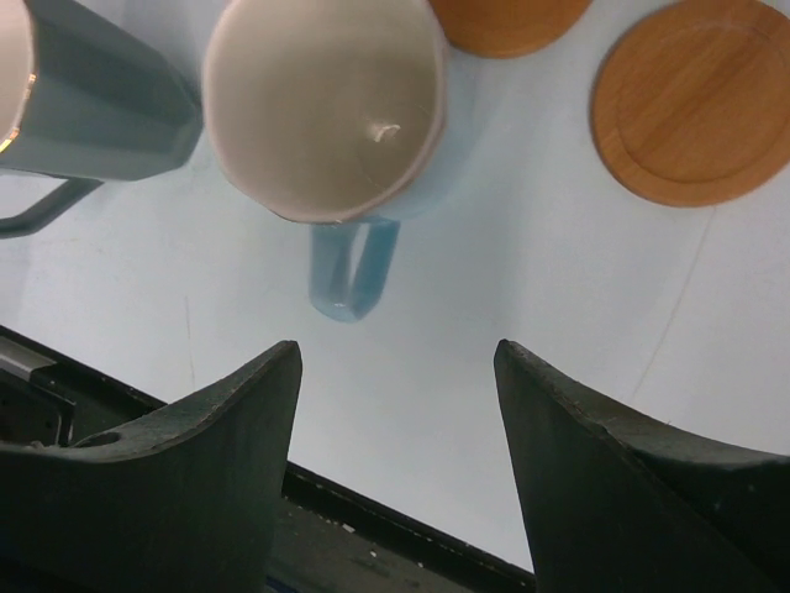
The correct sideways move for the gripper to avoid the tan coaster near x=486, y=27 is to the left.
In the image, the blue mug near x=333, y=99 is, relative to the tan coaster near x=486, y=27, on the left.
